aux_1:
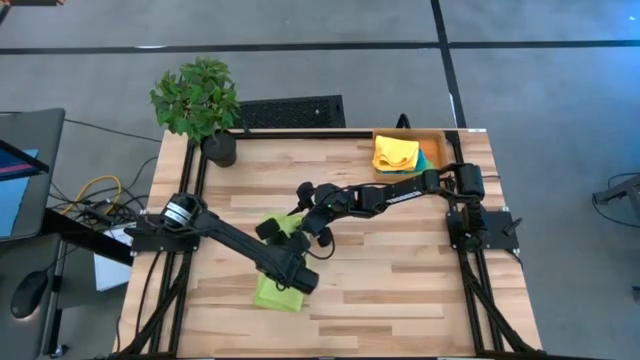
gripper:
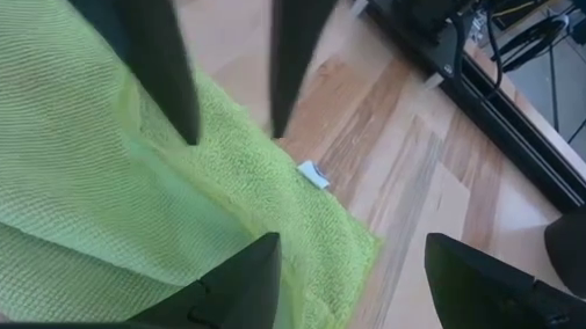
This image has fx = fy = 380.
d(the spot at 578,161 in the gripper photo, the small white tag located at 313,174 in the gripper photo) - 0.497 meters
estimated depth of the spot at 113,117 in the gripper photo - 0.187 meters
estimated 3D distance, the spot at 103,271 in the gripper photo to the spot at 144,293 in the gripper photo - 0.018 meters
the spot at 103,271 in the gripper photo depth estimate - 0.156 meters
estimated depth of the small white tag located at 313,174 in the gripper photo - 0.237 meters
